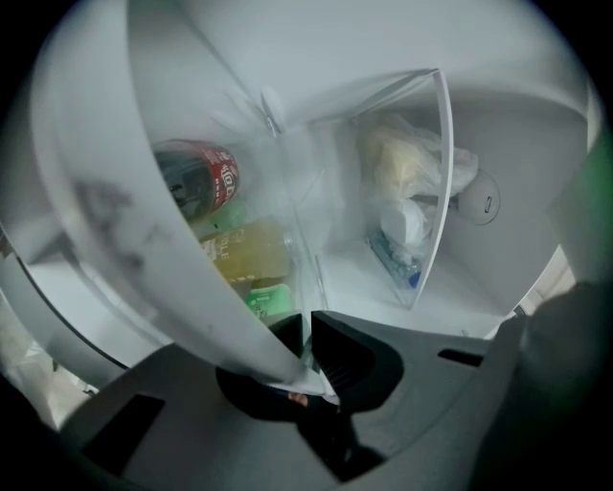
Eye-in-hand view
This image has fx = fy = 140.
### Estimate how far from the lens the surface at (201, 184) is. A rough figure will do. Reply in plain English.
From where the picture was taken, the surface at (201, 184) is about 5 in away.

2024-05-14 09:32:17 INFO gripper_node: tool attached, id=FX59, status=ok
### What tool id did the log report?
The log reported tool id FX59.

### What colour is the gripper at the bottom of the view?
The gripper is grey and black.

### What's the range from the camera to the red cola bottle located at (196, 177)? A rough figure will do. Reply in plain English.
The estimated depth of the red cola bottle located at (196, 177) from the camera is 5 in.

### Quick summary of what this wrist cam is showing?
A fisheye view past a grey and black gripper into an open fridge, with drinks in the door on the left and a plastic bag behind a clear panel on the right.

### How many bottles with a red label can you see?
There is one bottle with a red label.

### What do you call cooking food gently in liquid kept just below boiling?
Simmering

